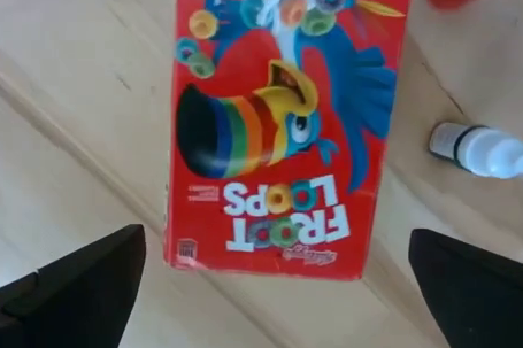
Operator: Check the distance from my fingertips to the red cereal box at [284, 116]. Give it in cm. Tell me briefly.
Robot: Looks like 4.1 centimeters.
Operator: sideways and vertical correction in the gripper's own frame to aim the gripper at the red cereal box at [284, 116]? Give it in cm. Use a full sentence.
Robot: The gripper should go 0.3 centimeters to the right and 3.2 centimeters up.
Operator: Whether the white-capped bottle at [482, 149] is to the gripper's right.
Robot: yep
